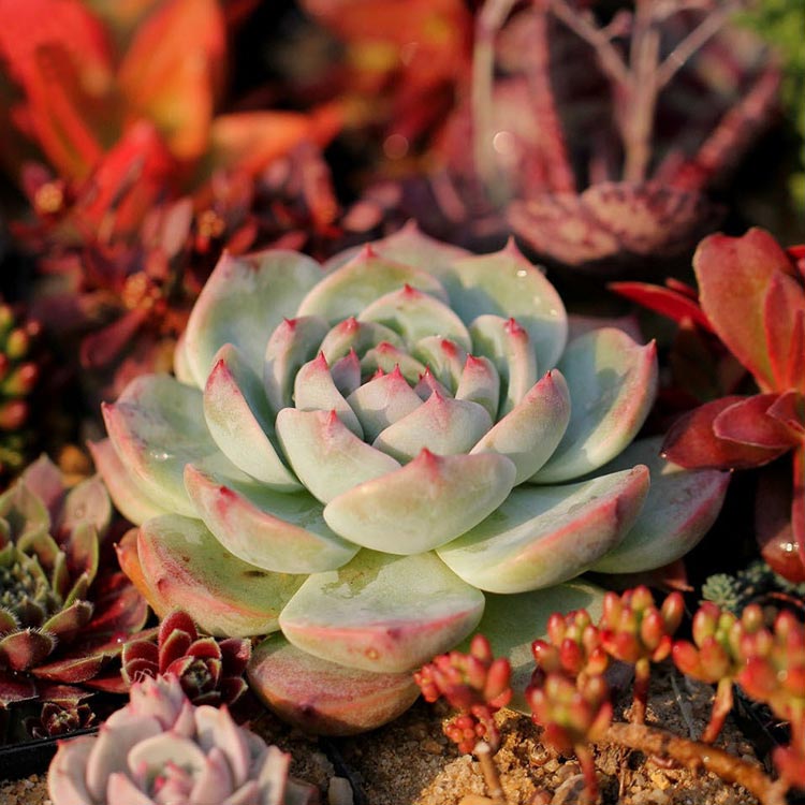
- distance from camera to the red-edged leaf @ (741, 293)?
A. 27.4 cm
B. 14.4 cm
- A
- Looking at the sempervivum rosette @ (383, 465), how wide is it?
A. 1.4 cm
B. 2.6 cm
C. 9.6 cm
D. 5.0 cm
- C
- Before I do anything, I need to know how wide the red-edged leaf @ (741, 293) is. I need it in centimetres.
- 1.7 cm.
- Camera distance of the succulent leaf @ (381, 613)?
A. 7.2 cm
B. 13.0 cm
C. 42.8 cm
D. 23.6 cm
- D
